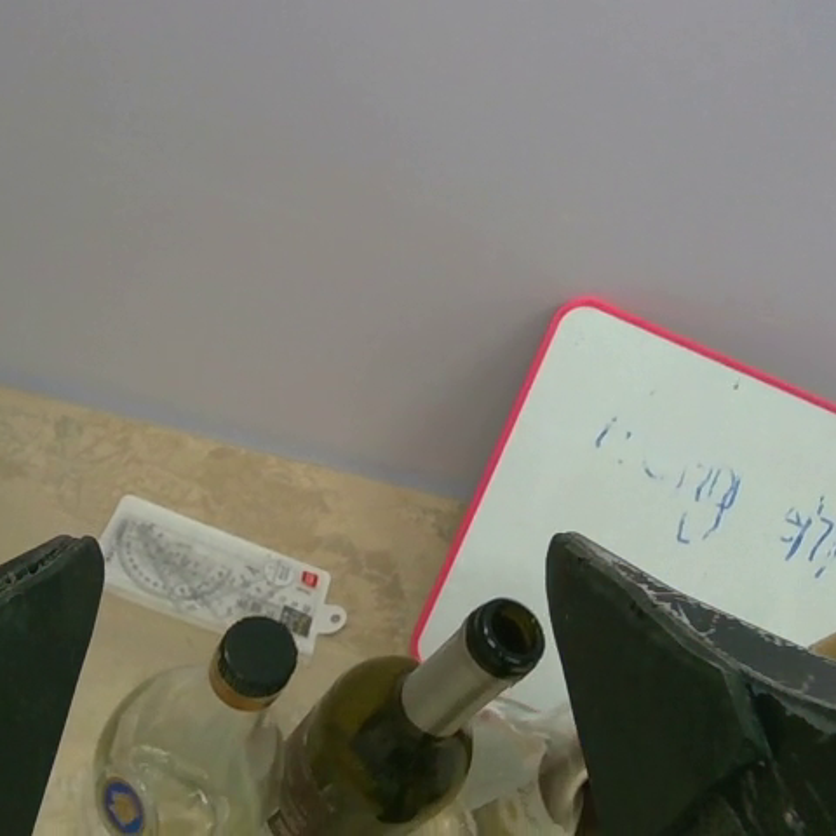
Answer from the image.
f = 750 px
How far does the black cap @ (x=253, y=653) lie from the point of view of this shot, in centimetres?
Around 26.6 cm.
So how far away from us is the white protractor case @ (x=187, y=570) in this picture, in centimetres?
55.8 cm.
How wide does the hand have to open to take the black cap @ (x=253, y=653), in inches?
Just about 1.1 in.
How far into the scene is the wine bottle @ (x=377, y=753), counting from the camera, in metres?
Looks like 0.317 m.
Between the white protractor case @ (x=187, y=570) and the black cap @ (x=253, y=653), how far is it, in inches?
It's about 12.1 in.
